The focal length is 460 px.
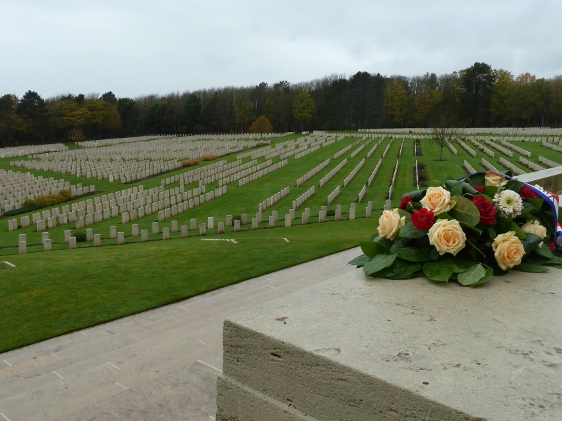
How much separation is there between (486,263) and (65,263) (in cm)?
857

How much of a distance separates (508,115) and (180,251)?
7670 centimetres

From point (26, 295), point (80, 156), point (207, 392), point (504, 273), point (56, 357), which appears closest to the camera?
point (504, 273)

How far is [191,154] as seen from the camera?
147ft

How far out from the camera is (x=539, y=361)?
1.68 m

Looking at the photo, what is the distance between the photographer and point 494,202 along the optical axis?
290 centimetres

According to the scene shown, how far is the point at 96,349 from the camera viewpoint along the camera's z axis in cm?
561

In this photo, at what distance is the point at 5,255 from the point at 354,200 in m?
15.7

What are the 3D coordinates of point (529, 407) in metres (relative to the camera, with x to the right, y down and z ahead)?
(0.74, 0.59, 1.40)

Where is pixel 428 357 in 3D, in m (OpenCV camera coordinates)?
(0.54, 0.54, 1.70)

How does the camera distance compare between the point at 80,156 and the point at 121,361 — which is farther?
the point at 80,156

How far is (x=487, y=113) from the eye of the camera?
7565 cm

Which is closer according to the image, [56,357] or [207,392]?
[207,392]

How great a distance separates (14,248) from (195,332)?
40.6 feet

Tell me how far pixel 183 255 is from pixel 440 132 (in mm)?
37524

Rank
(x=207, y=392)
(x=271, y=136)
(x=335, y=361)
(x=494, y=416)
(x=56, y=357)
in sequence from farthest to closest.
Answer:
(x=271, y=136)
(x=56, y=357)
(x=207, y=392)
(x=335, y=361)
(x=494, y=416)

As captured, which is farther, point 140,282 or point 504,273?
point 140,282

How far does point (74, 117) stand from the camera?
78419mm

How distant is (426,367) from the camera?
1.63 m

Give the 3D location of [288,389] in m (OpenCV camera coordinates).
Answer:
(0.03, 0.71, 1.84)

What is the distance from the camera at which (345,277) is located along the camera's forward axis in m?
2.74

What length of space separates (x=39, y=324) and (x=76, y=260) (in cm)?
329

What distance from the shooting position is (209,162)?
138 feet
